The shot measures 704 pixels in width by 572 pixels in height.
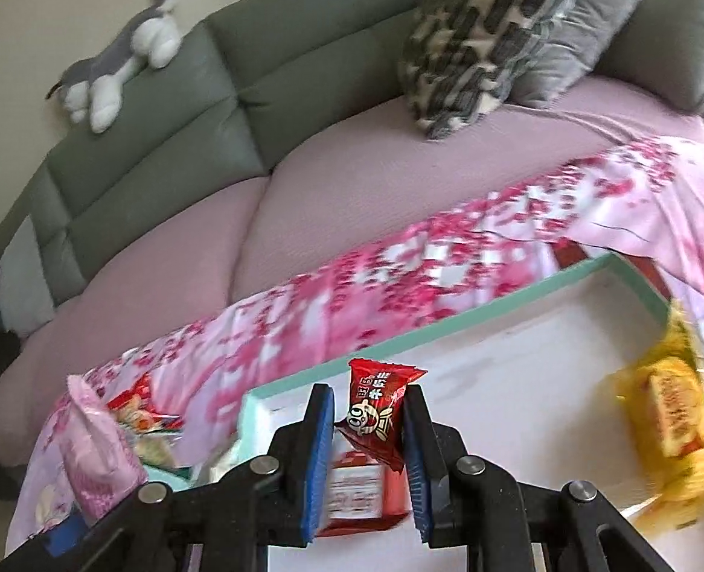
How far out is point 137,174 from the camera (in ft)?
3.012

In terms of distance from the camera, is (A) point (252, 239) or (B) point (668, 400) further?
(A) point (252, 239)

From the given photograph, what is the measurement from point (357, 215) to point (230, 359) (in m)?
0.220

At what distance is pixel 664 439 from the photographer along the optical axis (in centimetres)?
10.4

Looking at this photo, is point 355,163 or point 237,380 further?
point 355,163

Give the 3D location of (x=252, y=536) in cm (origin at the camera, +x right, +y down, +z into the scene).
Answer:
(-1.8, 4.5, 5.4)

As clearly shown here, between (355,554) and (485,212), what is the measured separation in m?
0.305

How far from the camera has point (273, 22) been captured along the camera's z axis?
2.577 feet

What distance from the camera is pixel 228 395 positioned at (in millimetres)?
309

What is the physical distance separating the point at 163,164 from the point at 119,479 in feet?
3.171

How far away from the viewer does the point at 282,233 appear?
0.501m

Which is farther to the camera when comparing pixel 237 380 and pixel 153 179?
pixel 153 179

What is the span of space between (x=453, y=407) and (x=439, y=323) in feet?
0.179

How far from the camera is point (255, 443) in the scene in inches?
9.45

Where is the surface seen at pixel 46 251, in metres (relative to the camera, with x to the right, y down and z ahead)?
(-1.105, -0.134, 1.005)

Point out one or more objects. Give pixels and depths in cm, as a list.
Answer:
- small red candy packet (377, 408): 11.0 cm
- red-and-white packet (361, 496): 17.1 cm

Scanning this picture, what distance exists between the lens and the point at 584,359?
0.191 metres

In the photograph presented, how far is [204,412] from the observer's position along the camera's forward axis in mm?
307
